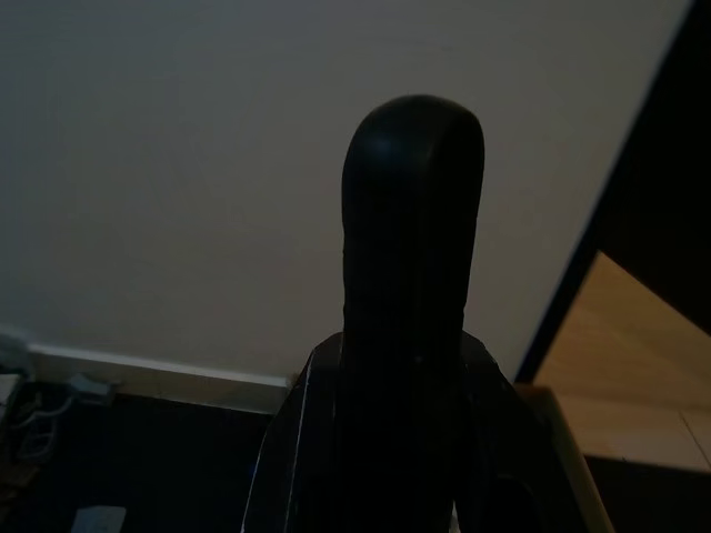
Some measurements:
**Question:** Checking: how far is the point at (600, 164) from my camera right now?
A: 51 centimeters
B: 24 centimeters
C: 11 centimeters
D: 108 centimeters
**Answer:** A

**Question:** Which object lies further away from the lens, the point at (317, 412) or the point at (532, 375)?
A: the point at (317, 412)
B: the point at (532, 375)
**Answer:** B

**Question:** The point at (214, 418) is how far from the camera?
A: 37 centimeters
B: 171 centimeters
C: 80 centimeters
D: 17 centimeters
**Answer:** C

**Question:** So how far away from us is the point at (256, 381) in this picture?
A: 78 centimeters
B: 55 centimeters
**Answer:** A

**Question:** how far is it the point at (486, 368) to the point at (214, 418)
A: 22 centimeters
B: 11 centimeters
C: 42 centimeters
D: 81 centimeters
**Answer:** D

